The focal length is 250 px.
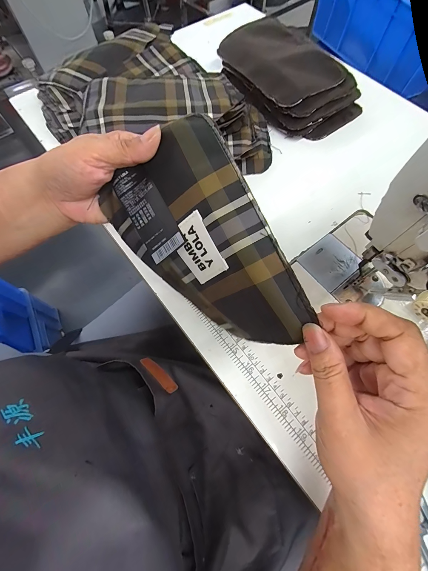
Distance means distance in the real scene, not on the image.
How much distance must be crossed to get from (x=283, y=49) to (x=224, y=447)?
0.631 m

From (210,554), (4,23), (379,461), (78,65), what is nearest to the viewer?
(379,461)

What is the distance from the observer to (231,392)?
0.252 m

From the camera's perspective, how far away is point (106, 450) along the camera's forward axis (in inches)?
8.23

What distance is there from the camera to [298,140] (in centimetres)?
38.9

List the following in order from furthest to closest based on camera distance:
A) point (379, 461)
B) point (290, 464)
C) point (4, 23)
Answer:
point (4, 23) > point (290, 464) > point (379, 461)

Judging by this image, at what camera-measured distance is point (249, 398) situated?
0.249m

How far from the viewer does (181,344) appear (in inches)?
18.23

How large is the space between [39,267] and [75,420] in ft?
3.644

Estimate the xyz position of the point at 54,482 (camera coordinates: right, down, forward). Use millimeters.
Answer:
(-108, 133, 169)

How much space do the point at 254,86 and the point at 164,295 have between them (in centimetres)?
35.4

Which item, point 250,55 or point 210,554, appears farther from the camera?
point 250,55

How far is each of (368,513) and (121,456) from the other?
0.604ft

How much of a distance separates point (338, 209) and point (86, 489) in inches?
15.47

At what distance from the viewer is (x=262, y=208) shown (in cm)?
33.4

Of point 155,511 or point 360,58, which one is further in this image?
point 360,58

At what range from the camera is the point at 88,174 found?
7.68 inches

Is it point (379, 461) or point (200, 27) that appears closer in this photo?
point (379, 461)

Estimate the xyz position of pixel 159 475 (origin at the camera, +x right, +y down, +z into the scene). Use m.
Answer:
(-0.053, 0.185, 0.243)

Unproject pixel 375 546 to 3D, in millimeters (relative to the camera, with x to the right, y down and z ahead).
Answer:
(87, 140, 135)

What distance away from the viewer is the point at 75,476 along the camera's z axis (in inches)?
7.04

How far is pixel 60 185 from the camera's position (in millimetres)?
202

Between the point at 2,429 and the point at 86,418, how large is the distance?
0.060m
